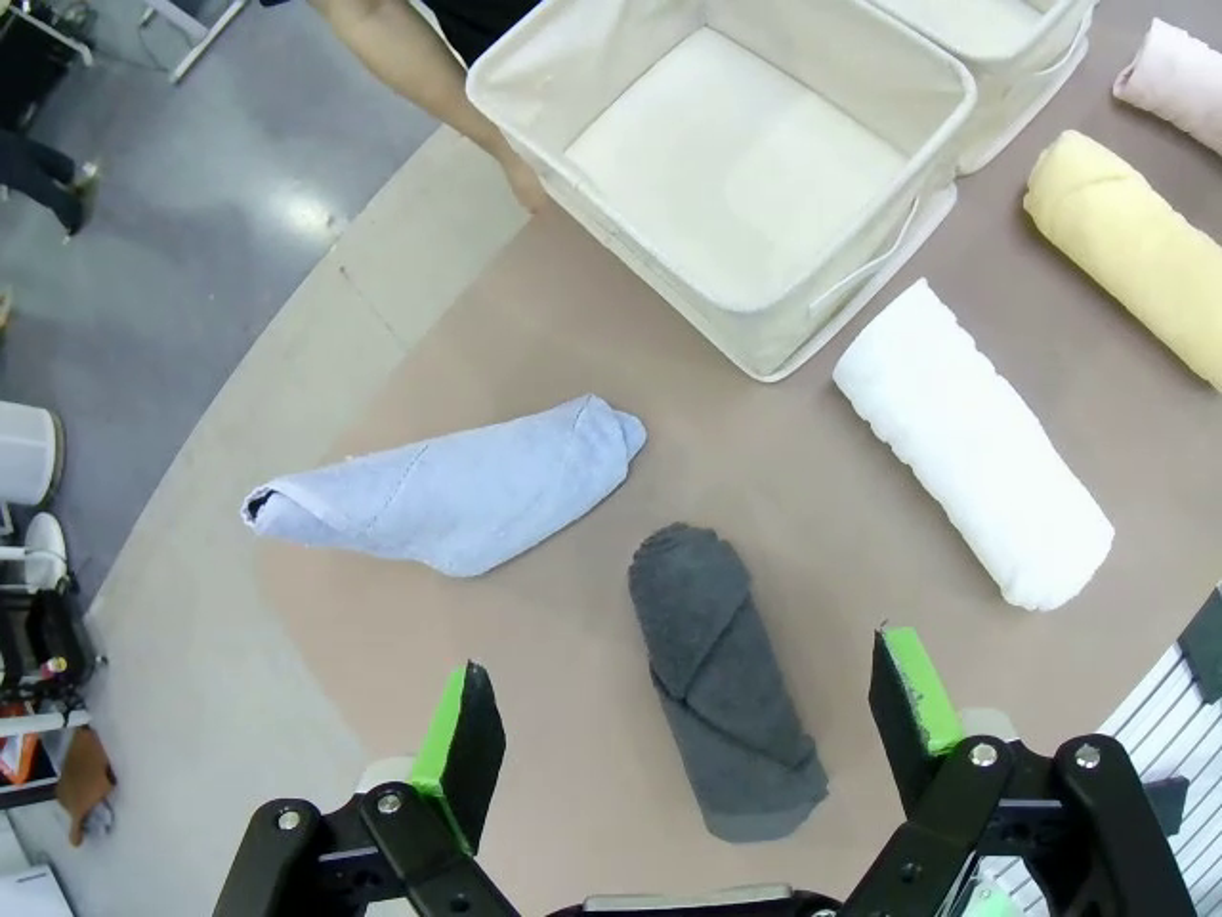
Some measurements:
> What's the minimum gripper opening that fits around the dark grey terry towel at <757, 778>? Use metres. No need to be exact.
Probably around 0.08 metres.
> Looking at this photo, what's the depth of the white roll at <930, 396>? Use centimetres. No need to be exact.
Estimated at 38 centimetres.
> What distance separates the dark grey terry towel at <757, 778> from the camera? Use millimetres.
Estimated at 386 millimetres.
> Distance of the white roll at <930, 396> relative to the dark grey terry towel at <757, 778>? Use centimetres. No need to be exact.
About 25 centimetres apart.
